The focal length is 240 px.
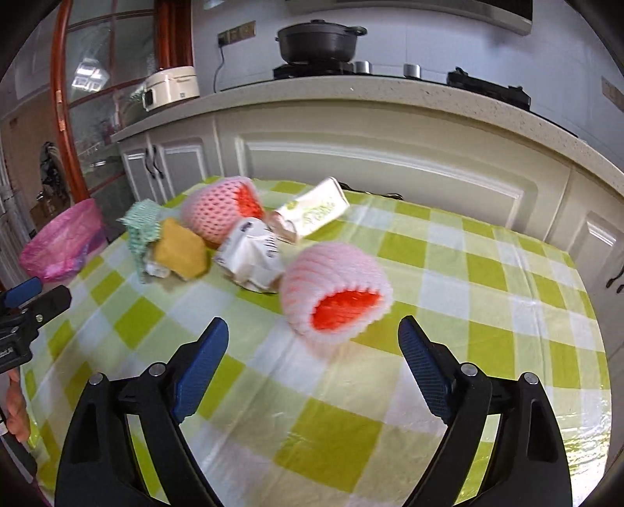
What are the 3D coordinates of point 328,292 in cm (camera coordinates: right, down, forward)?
(0.8, 1.9, 13.0)

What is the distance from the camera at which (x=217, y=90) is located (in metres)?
0.998

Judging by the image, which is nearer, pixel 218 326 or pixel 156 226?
pixel 218 326

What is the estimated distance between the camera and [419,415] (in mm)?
133

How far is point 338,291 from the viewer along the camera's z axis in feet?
0.431

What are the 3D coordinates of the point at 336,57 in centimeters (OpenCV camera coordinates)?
(5.9, -52.6, 46.7)

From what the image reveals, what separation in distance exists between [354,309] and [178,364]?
10.2 centimetres

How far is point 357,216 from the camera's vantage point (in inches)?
13.47

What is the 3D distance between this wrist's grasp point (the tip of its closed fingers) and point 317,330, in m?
0.010

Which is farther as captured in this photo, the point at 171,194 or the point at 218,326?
the point at 171,194

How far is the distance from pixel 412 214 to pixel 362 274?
250mm

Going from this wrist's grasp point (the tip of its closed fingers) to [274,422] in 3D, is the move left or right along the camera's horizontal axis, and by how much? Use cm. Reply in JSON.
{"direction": "left", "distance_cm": 2.9}

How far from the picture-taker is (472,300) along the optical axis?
20.9cm

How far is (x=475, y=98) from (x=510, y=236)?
0.222 m

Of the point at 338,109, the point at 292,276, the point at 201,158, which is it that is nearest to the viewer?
the point at 292,276

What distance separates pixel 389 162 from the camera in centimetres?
37.2

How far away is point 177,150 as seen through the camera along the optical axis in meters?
0.595

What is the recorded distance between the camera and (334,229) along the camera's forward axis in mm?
316

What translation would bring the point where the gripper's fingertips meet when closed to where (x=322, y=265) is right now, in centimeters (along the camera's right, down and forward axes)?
(0.4, -3.2, 1.6)

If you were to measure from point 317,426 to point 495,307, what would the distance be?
0.210 metres

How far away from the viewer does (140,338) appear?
0.616 ft

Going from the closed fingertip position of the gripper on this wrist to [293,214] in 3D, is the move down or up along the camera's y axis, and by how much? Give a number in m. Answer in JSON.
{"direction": "up", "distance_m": 0.087}

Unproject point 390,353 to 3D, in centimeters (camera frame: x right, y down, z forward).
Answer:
(6.2, 7.8, 17.6)

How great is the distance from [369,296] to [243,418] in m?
0.124

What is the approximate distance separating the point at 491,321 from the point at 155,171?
99.5 cm

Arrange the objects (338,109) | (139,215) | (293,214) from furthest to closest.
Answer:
(338,109) > (293,214) > (139,215)
